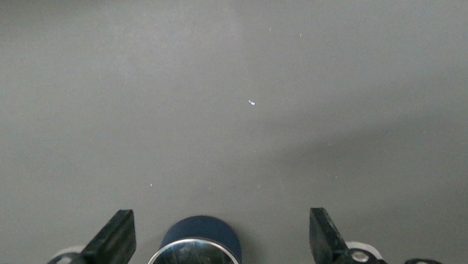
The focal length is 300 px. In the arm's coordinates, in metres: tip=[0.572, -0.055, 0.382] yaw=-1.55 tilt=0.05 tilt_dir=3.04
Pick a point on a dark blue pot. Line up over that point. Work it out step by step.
Dark blue pot: pixel (198, 262)
Going straight down, the gripper lands at: (237, 119)
Gap right in the picture ≈ -0.073 m
Gap up in the picture ≈ -0.245 m
Picture right, in the arm's axes = (cos(yaw), sin(yaw)) = (cos(-1.55), sin(-1.55)) = (0.021, -1.000)
Picture up, in the arm's axes = (-sin(yaw), cos(yaw)) = (1.000, 0.021)
Move = gap right × picture right + gap up × picture up = -0.073 × (0.021, -1.000) + (-0.245) × (1.000, 0.021) = (-0.247, 0.068) m
Target = tip + move = (0.572, -0.055) + (-0.247, 0.068) = (0.325, 0.013) m
Length of the move = √((-0.247)² + 0.068²) = 0.256 m
Lined up already (within 0.02 m)? 0.256 ≥ 0.02, so no
